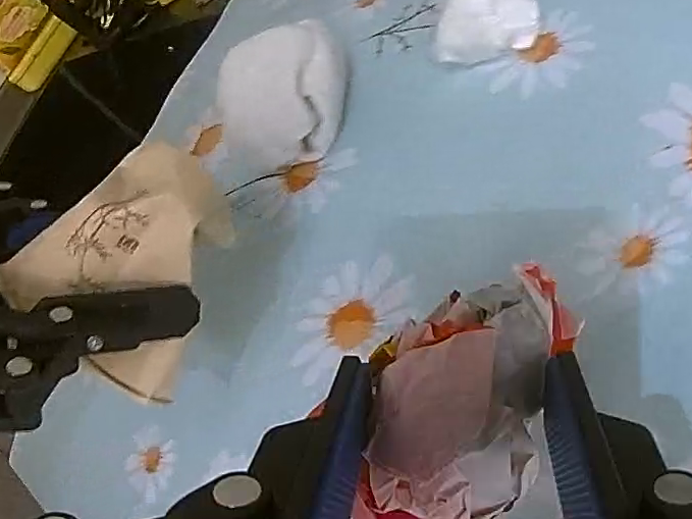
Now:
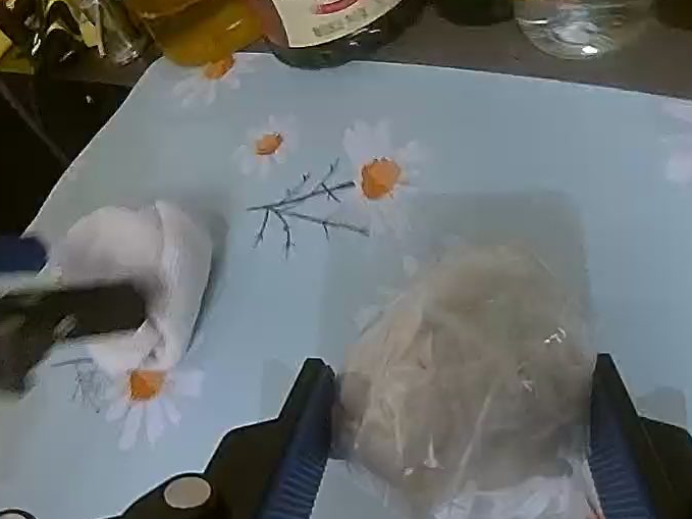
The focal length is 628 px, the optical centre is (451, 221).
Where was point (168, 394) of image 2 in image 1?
[323, 175]
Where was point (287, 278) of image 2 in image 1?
[411, 66]
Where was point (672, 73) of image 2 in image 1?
out of view
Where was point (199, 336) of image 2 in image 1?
[343, 128]
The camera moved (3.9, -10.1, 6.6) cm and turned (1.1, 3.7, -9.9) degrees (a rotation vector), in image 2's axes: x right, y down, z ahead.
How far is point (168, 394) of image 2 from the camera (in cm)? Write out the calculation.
Match in image 1: (323, 175)
Lens distortion: too large to triangulate
Estimated depth: about 23.4 cm
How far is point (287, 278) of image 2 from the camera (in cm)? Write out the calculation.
Match in image 1: (411, 66)
Lens distortion: small
Without the rotation = (411, 66) rotated by (-1.1, -3.7, 9.9) degrees = (397, 70)
Shift in y = 70 - 278 = -208 px
Pixels from centre = 70 - 221 = -151 px
Depth = (focal length * move down - pixels from centre * move ahead) / shift = (628 * (-10.1) - (-151) * 6.6) / (-208) = (-6342.8 - (-996.6)) / (-208) = -5346.2 / (-208) = 25.7 cm
